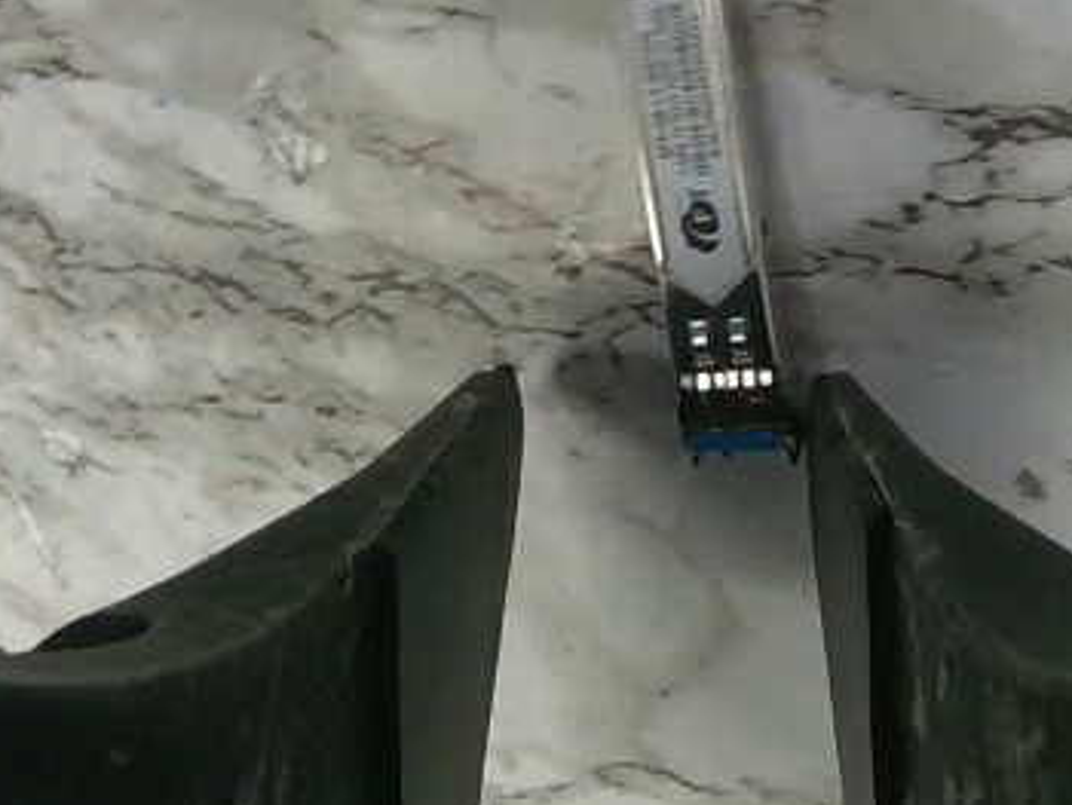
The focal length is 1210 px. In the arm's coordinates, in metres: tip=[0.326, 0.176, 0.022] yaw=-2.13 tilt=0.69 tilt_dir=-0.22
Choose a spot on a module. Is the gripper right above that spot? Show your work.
Module: at (736, 411)
Spot straight below the gripper: (666, 394)
Gap right in the picture ≈ 0.008 m
Gap up in the picture ≈ -0.002 m
Picture right, in the arm's axes = (cos(yaw), sin(yaw)) = (cos(-2.13), sin(-2.13)) = (-0.531, -0.848)
Picture up, in the arm's axes = (-sin(yaw), cos(yaw)) = (0.848, -0.531)
Move = gap right × picture right + gap up × picture up = 0.008 × (-0.531, -0.848) + (-0.002) × (0.848, -0.531) = (-0.006, -0.006) m
Target = tip + move = (0.326, 0.176) + (-0.006, -0.006) = (0.320, 0.170) m
Distance to move = √((-0.006)² + (-0.006)²) = 0.008 m
Lined up (within 0.02 m)? 0.008 < 0.02, so yes
